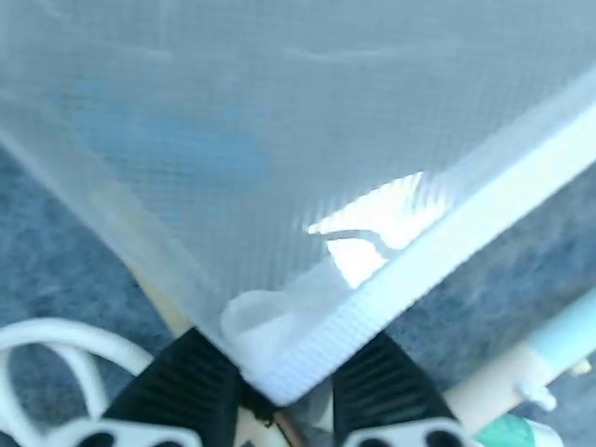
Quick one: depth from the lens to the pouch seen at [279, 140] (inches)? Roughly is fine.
4
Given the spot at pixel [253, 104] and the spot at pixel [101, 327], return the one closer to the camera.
spot at pixel [253, 104]
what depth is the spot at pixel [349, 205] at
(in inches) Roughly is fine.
4
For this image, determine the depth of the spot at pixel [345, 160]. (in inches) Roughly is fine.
4
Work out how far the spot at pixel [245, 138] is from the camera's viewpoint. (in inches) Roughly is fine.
4
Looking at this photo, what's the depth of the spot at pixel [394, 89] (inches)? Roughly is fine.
4
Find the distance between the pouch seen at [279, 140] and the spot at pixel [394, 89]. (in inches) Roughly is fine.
1
